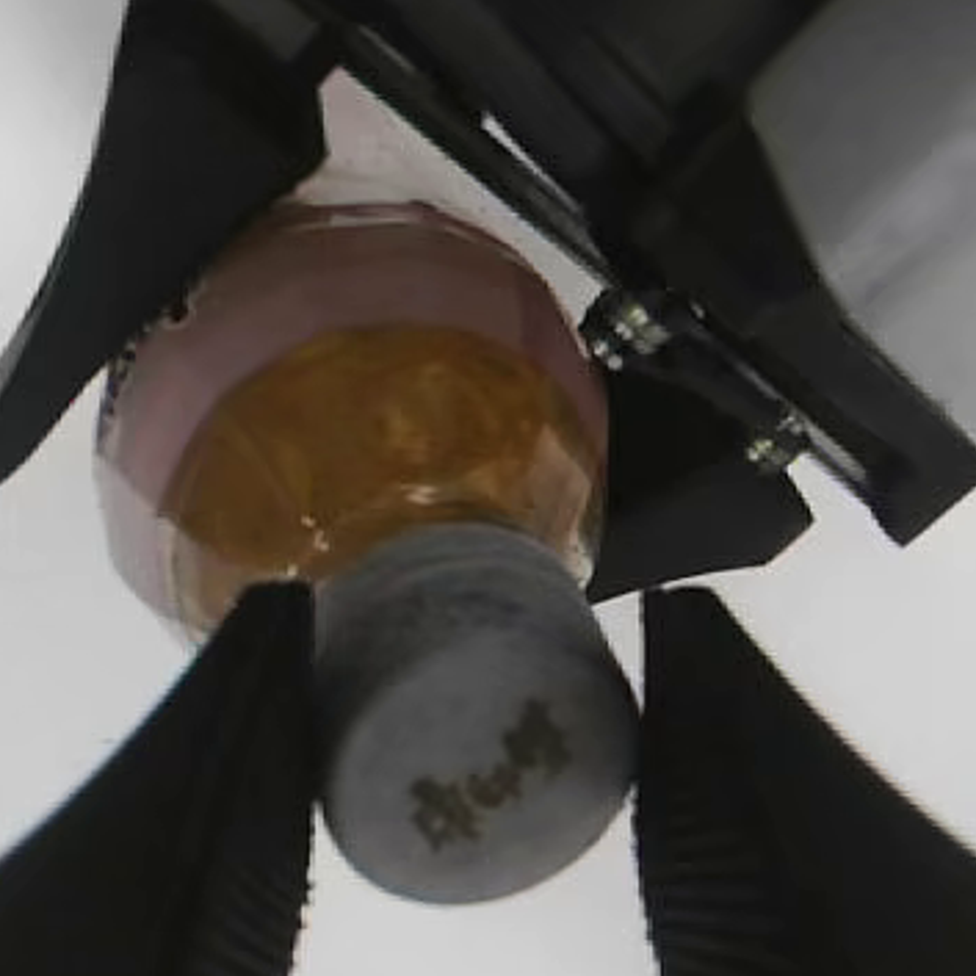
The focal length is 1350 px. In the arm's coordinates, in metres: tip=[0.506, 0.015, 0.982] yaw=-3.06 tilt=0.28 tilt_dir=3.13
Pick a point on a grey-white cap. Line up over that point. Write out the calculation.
Grey-white cap: at (471, 756)
Spot straight below the gripper: (483, 698)
Offset right in the image ≈ -0.006 m
Offset up in the image ≈ 0.005 m, ignoring height (the point only appears below the landing spot because of the viewpoint)
Image right, in the arm's axes = (cos(yaw), sin(yaw)) = (cos(-3.06), sin(-3.06)) = (-0.997, -0.082)
Image up, in the arm's axes = (-sin(yaw), cos(yaw)) = (0.082, -0.997)
Move = offset right · image right + offset up · image up = -0.006 · (-0.997, -0.082) + 0.005 · (0.082, -0.997) = (0.006, -0.004) m
Target = tip + move = (0.506, 0.015) + (0.006, -0.004) = (0.512, 0.011) m
Length of the move = √(0.006² + (-0.004)²) = 0.007 m
Lined up before moving (within 0.02 m)? 0.007 < 0.02, so yes
